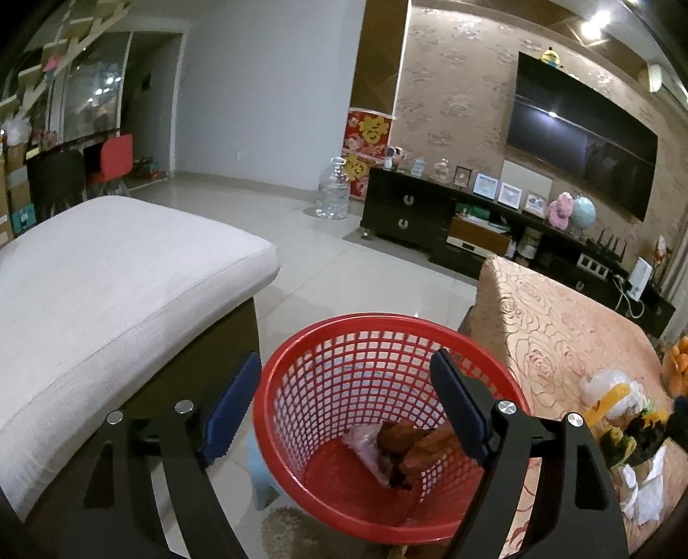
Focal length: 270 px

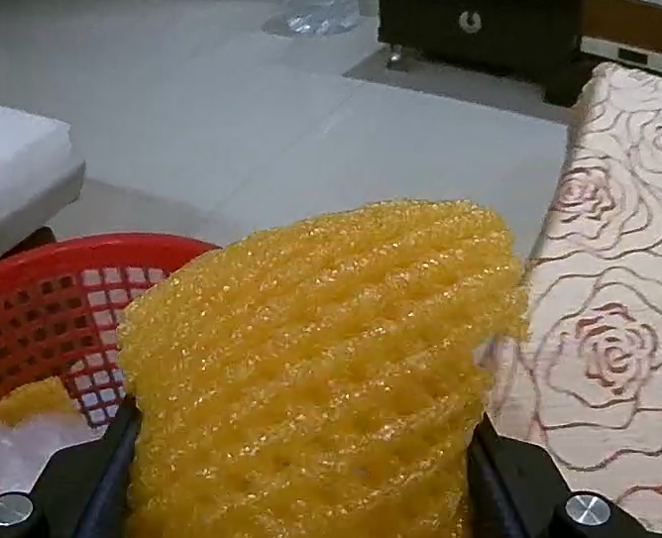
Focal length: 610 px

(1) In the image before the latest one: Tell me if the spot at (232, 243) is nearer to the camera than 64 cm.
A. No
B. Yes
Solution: B
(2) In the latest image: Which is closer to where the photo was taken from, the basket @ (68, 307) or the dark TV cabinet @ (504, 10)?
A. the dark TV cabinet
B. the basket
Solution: B
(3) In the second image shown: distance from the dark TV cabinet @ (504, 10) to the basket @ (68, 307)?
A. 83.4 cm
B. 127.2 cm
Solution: B
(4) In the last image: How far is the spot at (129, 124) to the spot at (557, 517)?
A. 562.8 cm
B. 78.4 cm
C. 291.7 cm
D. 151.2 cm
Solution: D
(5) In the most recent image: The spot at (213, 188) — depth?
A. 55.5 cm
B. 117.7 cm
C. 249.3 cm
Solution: B
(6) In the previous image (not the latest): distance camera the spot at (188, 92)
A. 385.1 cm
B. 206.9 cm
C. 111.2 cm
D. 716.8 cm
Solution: B
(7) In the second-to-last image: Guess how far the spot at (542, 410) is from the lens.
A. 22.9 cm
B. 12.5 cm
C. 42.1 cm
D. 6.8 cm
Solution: A
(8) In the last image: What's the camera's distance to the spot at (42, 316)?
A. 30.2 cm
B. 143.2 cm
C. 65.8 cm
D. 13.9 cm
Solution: A
